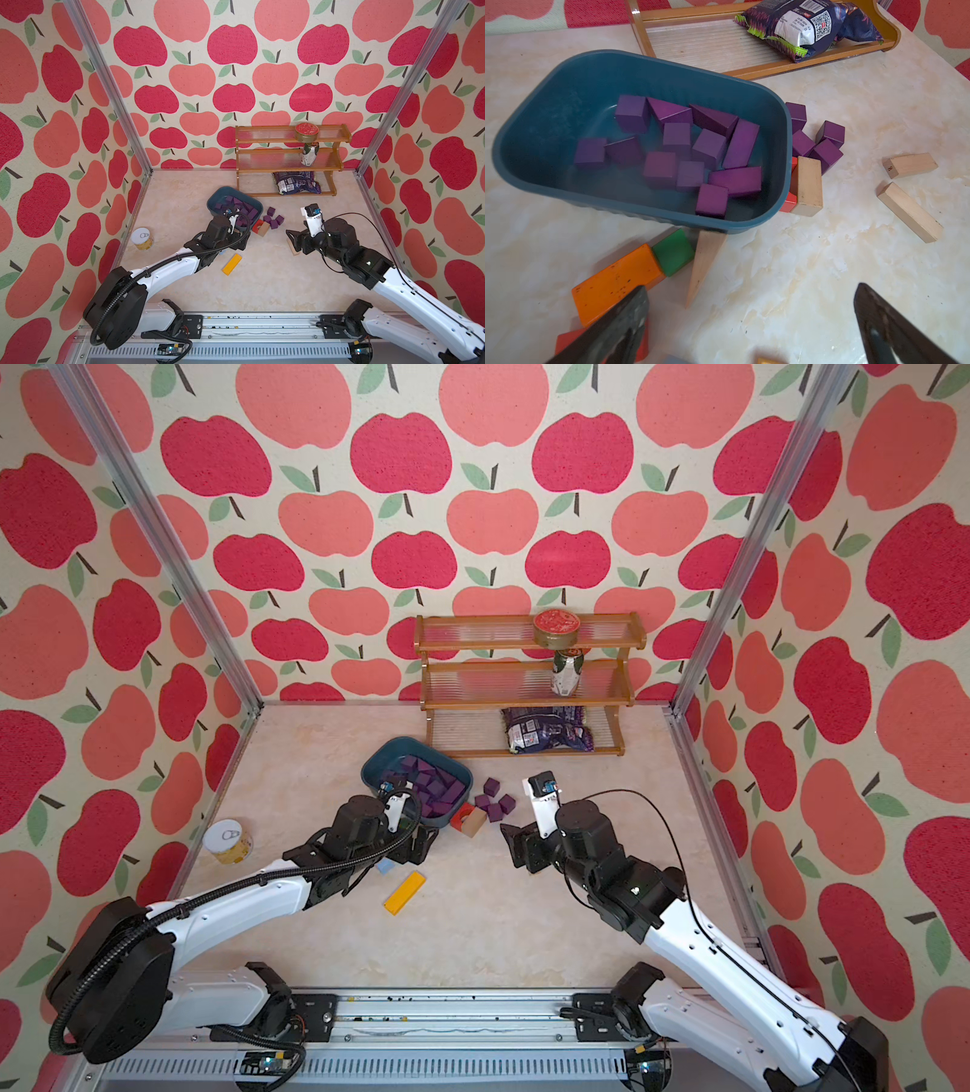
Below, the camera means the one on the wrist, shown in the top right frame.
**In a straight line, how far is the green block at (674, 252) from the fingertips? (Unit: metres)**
0.118m from the fingertips.

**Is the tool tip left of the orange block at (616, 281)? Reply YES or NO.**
NO.

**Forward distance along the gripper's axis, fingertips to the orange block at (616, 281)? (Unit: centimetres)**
Looks like 4.7cm.

